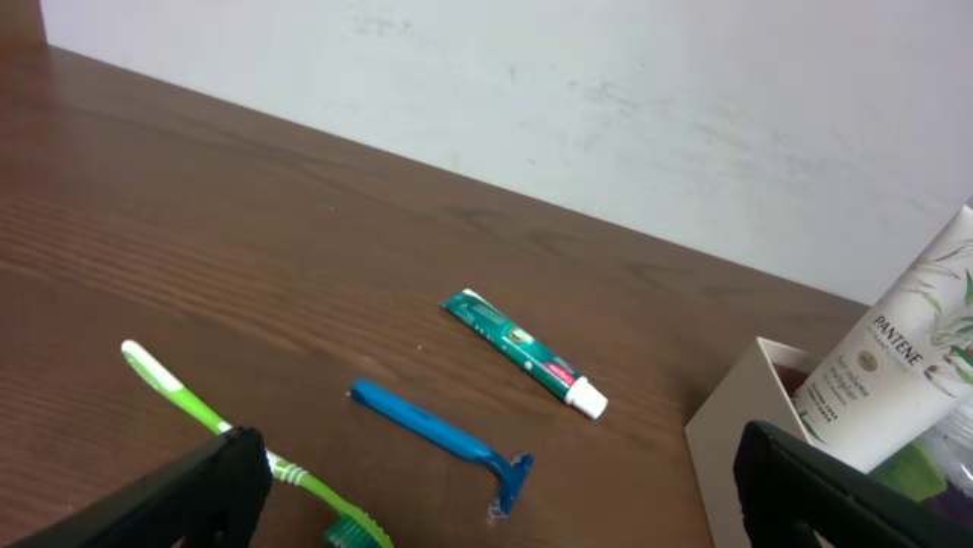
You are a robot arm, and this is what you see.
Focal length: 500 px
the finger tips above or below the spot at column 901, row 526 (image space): above
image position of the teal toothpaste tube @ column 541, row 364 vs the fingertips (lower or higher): higher
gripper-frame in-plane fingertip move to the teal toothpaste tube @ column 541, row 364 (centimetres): right 3.6 / down 13.4
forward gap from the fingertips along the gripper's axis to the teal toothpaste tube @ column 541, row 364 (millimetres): 209
